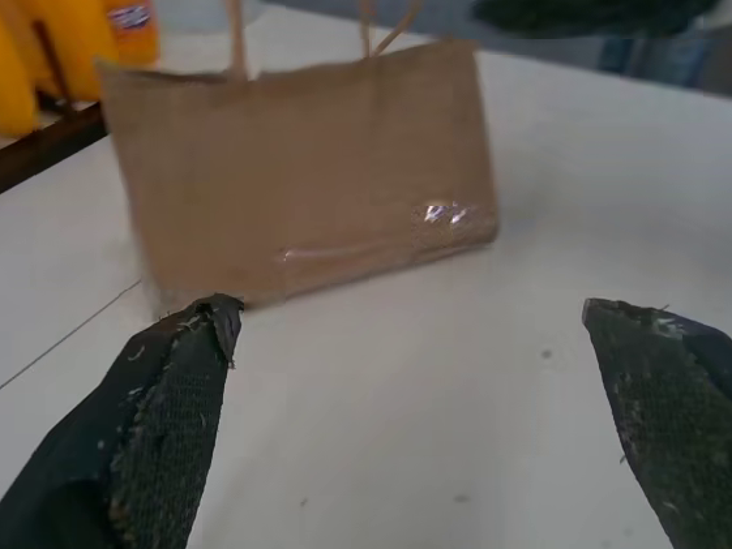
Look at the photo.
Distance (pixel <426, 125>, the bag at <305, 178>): 7.8 cm.
